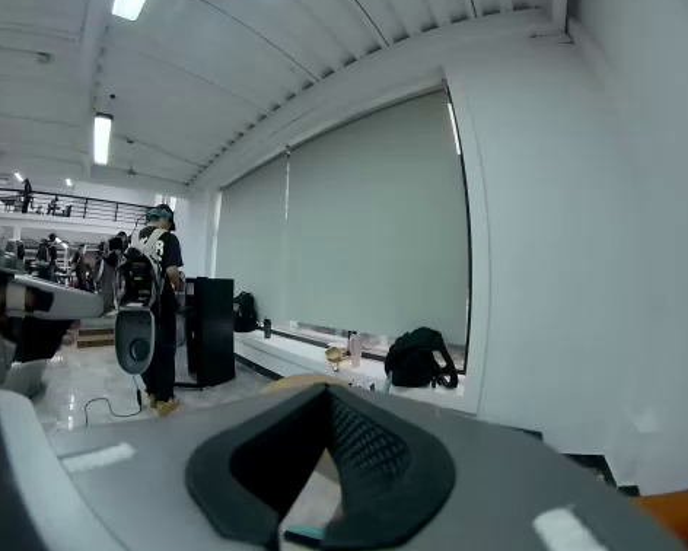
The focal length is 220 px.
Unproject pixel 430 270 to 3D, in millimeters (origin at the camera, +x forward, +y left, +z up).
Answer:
(1451, -589, 36)

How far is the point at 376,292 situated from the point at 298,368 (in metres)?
0.974

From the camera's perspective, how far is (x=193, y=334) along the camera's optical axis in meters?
1.725

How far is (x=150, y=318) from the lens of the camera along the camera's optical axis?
1.185 meters

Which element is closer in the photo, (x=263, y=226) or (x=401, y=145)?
(x=401, y=145)

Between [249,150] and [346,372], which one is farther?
[249,150]

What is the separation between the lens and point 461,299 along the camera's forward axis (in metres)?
1.337

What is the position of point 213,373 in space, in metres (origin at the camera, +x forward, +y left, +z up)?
(1.761, 1.217, -0.927)

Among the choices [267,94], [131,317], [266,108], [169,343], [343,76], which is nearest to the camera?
[131,317]

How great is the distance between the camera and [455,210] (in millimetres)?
1360

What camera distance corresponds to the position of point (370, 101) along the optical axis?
1.589 meters

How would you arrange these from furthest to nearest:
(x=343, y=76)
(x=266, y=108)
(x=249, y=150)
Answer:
(x=249, y=150) → (x=266, y=108) → (x=343, y=76)

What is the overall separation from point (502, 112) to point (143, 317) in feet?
8.596

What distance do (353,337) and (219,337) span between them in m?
1.271

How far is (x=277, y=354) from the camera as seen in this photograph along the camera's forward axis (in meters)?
2.001

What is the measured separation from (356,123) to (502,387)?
2.259 metres

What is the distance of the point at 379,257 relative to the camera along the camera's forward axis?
1659 mm

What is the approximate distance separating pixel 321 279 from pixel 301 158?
132.8 centimetres

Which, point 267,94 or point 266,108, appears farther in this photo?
point 266,108

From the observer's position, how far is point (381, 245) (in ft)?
5.424

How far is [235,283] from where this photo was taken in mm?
2823

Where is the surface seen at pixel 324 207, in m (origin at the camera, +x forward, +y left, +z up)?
(1.965, 0.177, 0.623)

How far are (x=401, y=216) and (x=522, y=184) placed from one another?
812 mm
